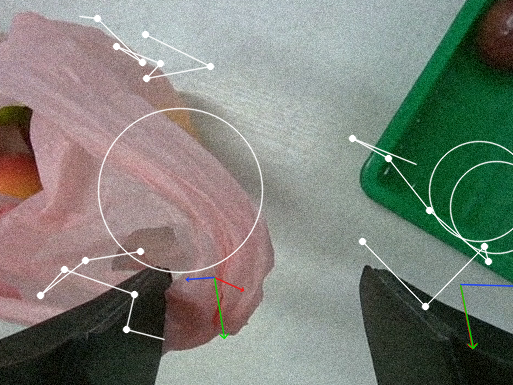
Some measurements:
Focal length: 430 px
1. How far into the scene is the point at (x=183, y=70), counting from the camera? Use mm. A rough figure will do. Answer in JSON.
{"estimate_mm": 398}
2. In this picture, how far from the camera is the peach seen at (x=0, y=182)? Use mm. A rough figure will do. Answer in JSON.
{"estimate_mm": 328}
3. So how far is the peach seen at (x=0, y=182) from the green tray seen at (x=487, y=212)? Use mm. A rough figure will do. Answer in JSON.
{"estimate_mm": 390}
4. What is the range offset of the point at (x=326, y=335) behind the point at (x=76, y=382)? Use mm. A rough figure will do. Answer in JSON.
{"estimate_mm": 304}
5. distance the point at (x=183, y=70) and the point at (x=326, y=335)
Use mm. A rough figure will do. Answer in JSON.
{"estimate_mm": 272}
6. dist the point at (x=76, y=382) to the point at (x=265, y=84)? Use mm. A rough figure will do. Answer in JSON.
{"estimate_mm": 337}
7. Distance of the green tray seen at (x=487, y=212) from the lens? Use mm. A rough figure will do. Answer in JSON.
{"estimate_mm": 356}
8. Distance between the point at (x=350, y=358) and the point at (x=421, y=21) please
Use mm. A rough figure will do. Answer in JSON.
{"estimate_mm": 297}
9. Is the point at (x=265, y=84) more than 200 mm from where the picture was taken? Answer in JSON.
{"estimate": true}
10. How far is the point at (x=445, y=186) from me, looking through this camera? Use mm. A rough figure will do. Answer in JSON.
{"estimate_mm": 361}
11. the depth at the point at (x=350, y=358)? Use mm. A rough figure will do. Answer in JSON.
{"estimate_mm": 378}
